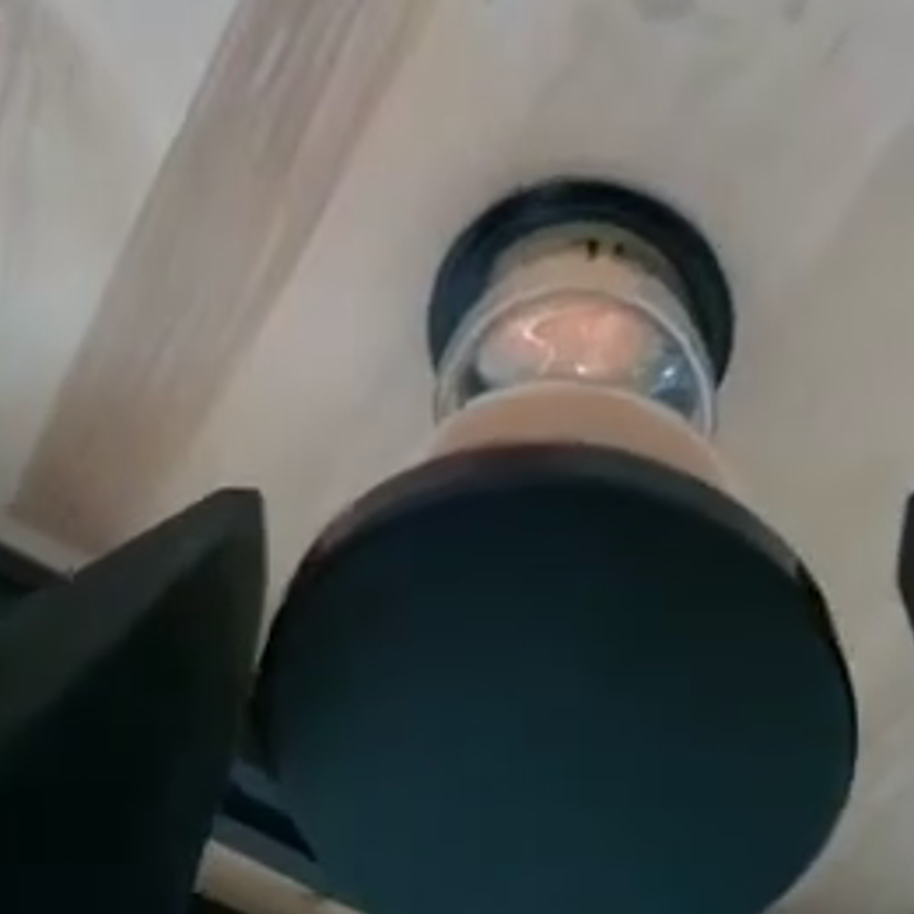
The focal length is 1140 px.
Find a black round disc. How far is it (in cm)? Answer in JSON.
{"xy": [555, 702], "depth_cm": 8.2}
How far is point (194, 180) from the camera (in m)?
0.177
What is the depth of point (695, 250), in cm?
16.5
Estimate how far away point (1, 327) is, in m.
0.192
